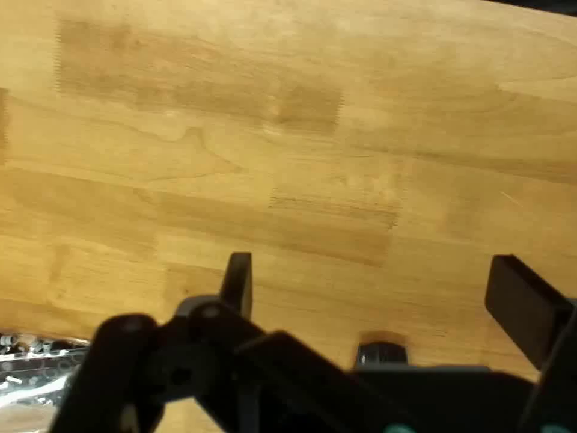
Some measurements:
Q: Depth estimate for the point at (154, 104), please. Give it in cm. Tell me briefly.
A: Close to 42.9 centimeters.
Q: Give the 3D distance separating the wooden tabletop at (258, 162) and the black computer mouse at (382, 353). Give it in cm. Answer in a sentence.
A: The distance is about 24.9 centimeters.
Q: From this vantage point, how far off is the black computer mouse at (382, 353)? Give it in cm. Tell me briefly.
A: About 48.8 centimeters from the camera.
